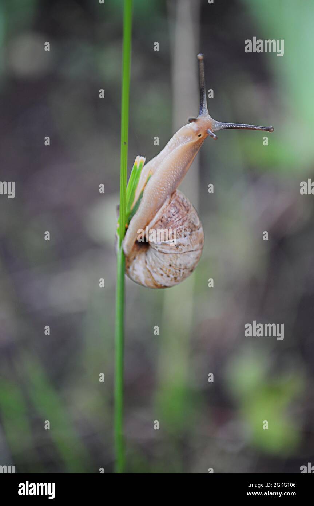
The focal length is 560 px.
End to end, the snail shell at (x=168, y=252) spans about 14 mm.
